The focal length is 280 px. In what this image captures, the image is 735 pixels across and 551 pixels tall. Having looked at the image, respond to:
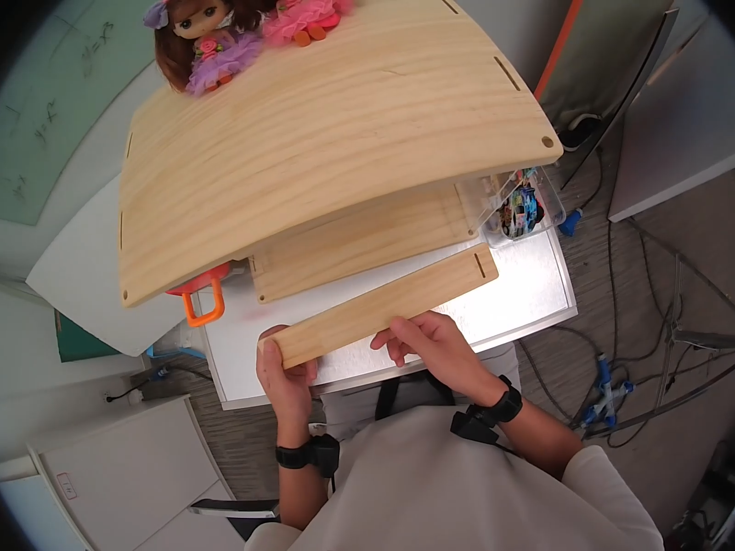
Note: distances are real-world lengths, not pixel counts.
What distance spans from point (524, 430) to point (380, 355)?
0.714 feet

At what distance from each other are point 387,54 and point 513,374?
556 millimetres

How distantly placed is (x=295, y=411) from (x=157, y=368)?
131.4cm

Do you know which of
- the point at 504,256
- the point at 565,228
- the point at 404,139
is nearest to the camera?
the point at 404,139

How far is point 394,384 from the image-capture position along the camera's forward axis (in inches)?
19.77

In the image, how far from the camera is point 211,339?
1.492ft

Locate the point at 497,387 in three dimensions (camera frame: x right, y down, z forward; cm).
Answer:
(15.0, 12.8, 28.3)

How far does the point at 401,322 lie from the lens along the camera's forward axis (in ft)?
0.951

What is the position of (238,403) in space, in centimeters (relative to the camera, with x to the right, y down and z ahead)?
(-21.7, 20.6, 39.6)

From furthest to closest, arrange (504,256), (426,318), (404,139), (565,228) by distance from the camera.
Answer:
(565,228) → (504,256) → (426,318) → (404,139)

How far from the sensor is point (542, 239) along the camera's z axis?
34.5 centimetres

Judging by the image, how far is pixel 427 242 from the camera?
36.3 cm

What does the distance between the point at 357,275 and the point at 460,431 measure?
24.0 centimetres

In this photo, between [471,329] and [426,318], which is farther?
[471,329]

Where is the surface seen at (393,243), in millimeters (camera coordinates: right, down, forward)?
(34, -42, 367)

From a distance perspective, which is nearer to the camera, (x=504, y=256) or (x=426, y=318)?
(x=426, y=318)

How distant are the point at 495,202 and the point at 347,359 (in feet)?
0.931

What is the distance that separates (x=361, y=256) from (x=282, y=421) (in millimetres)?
243

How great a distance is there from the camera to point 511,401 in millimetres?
276

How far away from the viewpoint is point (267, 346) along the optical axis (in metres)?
0.305

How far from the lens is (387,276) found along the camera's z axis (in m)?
0.378

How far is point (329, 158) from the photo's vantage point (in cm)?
14.0
